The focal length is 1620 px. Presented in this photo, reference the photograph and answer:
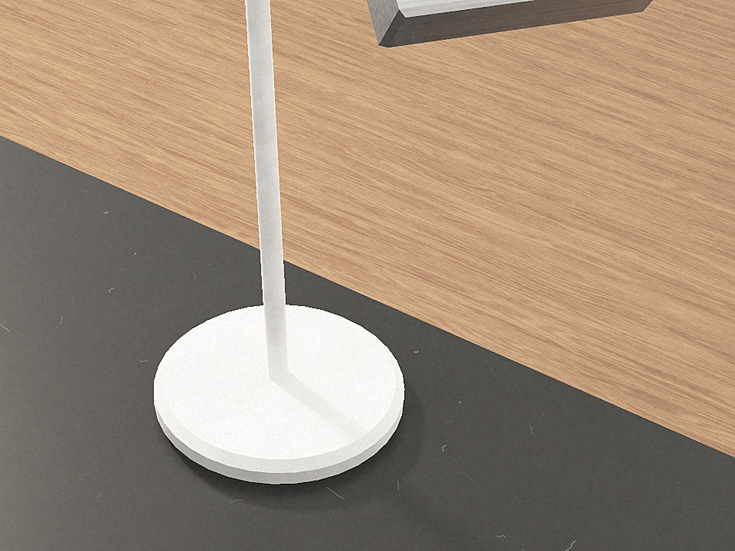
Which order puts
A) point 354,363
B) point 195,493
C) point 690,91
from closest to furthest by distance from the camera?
point 195,493 → point 354,363 → point 690,91

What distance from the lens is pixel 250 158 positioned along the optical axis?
2597mm

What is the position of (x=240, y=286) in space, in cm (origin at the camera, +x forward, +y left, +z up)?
(98.4, 7.7, -0.7)

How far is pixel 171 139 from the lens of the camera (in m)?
2.631

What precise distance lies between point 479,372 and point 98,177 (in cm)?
169.2

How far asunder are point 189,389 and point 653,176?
182.4 cm

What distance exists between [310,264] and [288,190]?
0.193 meters

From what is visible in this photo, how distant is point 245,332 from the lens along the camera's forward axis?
92.2cm

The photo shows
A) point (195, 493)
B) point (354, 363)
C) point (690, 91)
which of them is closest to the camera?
point (195, 493)

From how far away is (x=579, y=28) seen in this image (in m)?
2.980

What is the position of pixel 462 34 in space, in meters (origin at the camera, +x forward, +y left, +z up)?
(0.494, -0.029, 0.074)

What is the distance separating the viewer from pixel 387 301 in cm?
232.3

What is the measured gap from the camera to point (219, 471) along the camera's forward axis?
0.850m

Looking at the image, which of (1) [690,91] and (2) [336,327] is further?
(1) [690,91]

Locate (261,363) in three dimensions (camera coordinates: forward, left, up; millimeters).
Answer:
(902, 59, -49)

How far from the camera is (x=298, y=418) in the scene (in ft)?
2.848

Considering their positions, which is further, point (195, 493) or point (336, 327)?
point (336, 327)

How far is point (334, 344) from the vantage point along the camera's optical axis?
0.917 meters

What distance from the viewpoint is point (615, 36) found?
2.963 metres

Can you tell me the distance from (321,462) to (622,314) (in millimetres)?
1525

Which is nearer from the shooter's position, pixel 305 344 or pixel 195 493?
pixel 195 493

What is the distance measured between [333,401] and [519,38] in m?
2.142

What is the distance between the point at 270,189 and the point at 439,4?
1.227 ft
